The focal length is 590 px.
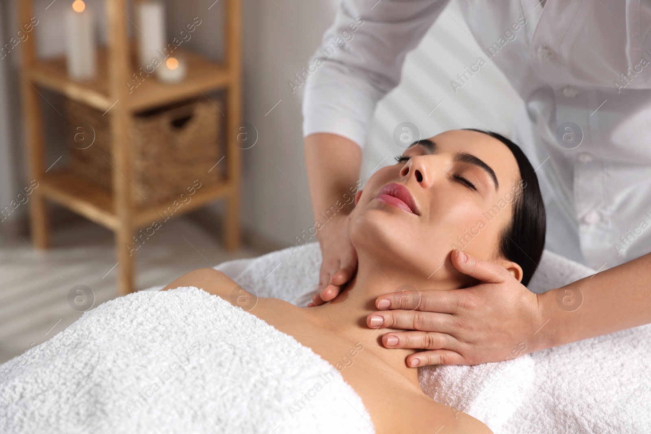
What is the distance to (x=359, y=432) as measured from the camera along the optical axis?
0.85 m

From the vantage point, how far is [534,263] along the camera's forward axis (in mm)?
1196

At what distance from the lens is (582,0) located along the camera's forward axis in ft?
3.56

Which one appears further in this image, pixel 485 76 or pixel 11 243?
pixel 11 243

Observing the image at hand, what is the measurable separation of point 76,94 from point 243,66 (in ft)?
2.40

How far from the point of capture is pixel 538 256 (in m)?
1.20

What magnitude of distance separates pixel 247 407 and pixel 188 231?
7.24ft

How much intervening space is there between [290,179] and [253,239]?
1.47 feet

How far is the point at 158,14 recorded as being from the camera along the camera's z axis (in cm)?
239

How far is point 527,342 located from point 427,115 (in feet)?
3.82

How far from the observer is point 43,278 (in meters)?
2.46

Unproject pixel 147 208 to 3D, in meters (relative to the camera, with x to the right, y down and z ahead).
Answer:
(-0.73, -0.04, 2.43)

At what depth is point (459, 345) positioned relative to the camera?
1006 mm

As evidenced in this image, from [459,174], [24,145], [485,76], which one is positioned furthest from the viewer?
[24,145]

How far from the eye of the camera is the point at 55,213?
286 cm

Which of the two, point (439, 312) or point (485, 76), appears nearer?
point (439, 312)

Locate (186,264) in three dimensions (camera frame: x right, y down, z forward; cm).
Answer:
(-62, 21, 266)

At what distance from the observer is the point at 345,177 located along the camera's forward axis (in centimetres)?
132

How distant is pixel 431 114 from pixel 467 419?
51.3 inches

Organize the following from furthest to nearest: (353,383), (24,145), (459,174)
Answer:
(24,145) → (459,174) → (353,383)

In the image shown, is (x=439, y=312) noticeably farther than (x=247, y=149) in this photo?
No

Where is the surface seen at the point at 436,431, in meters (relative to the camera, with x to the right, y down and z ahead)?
(0.16, 0.32, 0.88)

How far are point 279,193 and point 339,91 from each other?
132cm
